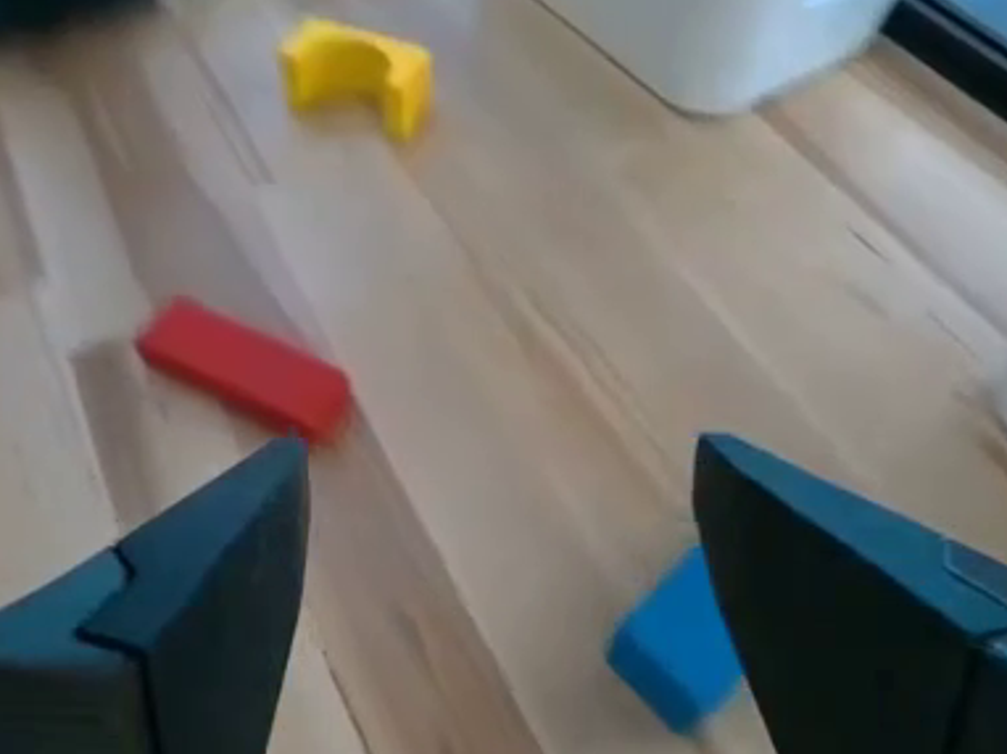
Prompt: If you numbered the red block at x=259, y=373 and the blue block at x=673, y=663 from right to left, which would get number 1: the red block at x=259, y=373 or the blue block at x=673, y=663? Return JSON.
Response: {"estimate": "the blue block"}

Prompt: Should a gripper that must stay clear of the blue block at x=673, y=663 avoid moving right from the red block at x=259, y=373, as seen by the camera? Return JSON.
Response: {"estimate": "yes"}

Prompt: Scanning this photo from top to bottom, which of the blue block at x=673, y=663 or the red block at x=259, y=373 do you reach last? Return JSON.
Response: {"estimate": "the blue block"}

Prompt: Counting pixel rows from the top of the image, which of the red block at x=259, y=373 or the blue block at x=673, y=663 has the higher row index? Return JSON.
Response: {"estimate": "the blue block"}

